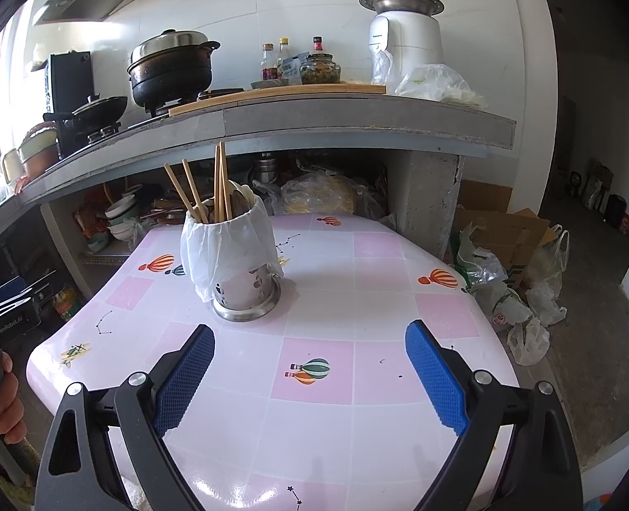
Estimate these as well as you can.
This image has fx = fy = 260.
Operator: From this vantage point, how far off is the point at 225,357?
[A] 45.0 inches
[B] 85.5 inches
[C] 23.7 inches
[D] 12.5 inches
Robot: [D] 12.5 inches
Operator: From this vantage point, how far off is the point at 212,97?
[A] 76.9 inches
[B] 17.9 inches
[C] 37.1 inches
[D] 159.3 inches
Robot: [B] 17.9 inches
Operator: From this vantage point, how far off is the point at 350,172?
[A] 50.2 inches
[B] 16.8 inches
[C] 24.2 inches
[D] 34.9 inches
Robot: [D] 34.9 inches
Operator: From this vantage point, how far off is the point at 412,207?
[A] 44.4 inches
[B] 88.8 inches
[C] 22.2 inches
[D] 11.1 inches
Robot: [C] 22.2 inches
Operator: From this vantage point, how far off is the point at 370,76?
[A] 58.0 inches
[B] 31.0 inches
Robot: [B] 31.0 inches
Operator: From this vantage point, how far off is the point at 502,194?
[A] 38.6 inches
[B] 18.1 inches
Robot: [A] 38.6 inches
